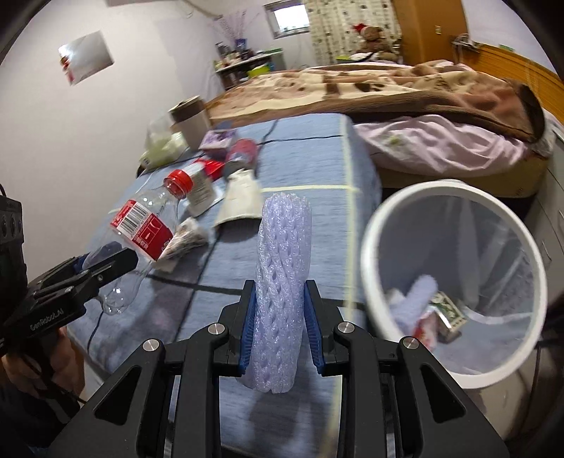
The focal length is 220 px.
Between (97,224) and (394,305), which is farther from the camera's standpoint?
(97,224)

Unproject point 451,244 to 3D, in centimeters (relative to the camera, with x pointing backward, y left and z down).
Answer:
(-24.1, -25.6, 1.5)

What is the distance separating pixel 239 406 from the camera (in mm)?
132

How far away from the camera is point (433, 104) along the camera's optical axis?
421mm

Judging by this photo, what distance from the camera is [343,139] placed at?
0.35 meters

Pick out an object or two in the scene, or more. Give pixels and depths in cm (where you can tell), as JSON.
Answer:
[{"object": "lilac foam fruit net", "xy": [282, 282]}, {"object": "paper sleeve", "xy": [240, 204], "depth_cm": 25.2}, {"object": "white mesh trash bin", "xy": [384, 218]}, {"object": "bed", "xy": [388, 92]}]

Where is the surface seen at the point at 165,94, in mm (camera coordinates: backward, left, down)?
(-1405, 954, -1201)

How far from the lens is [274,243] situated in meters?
0.12

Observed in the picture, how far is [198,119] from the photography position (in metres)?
0.46

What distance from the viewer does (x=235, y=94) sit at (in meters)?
1.08

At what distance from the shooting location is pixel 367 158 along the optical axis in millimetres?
461

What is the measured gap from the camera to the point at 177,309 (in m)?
0.21

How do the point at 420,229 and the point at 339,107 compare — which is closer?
the point at 420,229

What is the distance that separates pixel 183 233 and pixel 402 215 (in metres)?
0.27

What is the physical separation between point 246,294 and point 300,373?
0.306ft

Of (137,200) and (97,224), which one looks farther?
(97,224)

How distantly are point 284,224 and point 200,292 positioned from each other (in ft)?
0.48

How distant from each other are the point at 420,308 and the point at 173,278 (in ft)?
1.00
